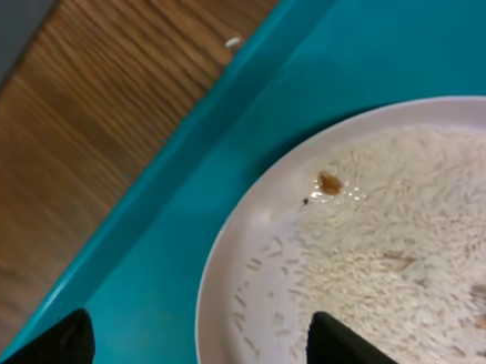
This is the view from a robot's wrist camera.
Input: how far from the white rice-smeared round plate located at (402, 255) are the gripper tips right now
Answer in millimetres.
Output: 102
